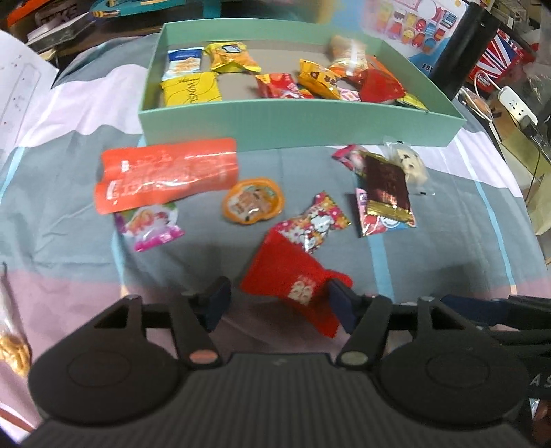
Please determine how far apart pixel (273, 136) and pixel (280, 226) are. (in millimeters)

87

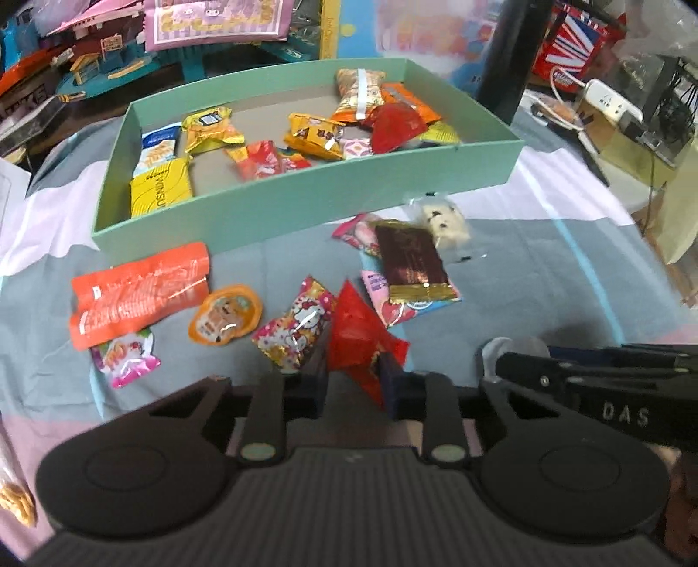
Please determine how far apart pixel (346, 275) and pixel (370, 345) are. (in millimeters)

89

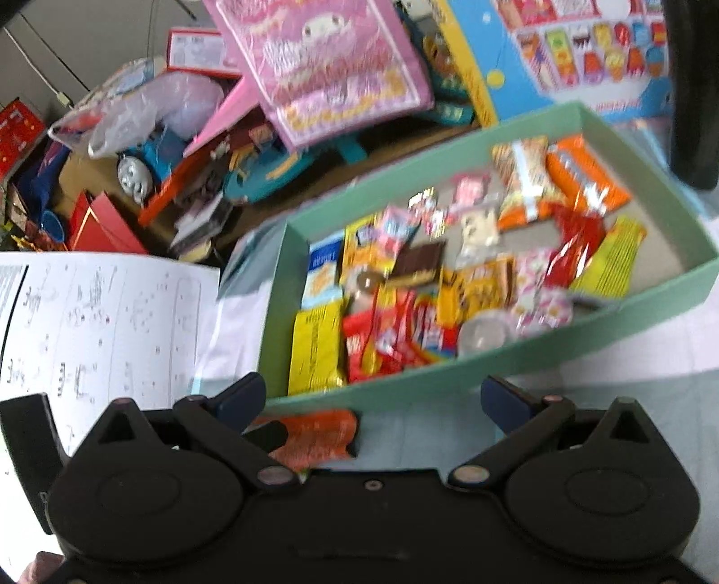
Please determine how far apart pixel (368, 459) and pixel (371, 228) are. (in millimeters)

238

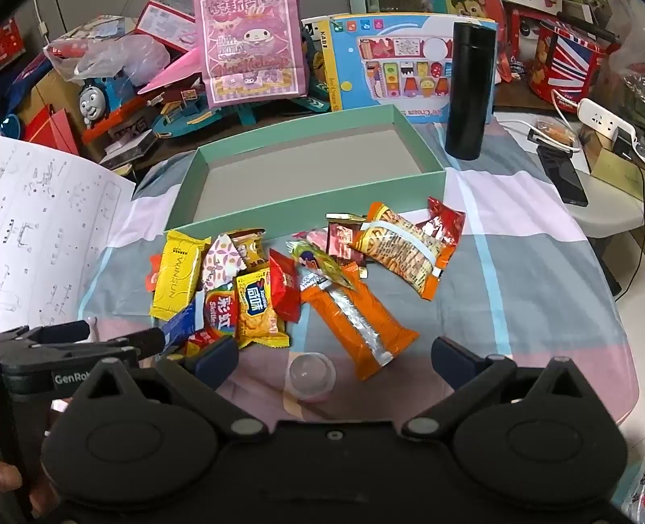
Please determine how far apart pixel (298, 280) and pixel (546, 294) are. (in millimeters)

288

